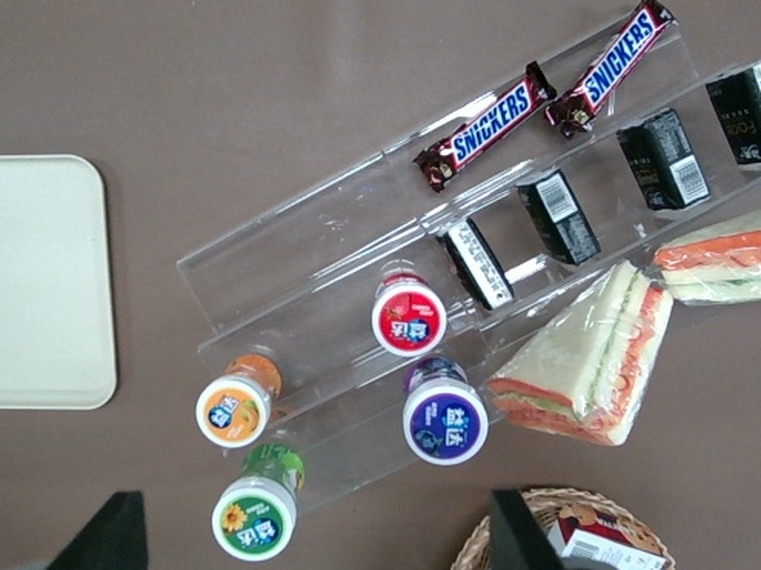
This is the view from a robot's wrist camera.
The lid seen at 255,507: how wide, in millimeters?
Around 54 millimeters across.

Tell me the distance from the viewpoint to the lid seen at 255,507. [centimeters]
40.0 centimeters, roughly.

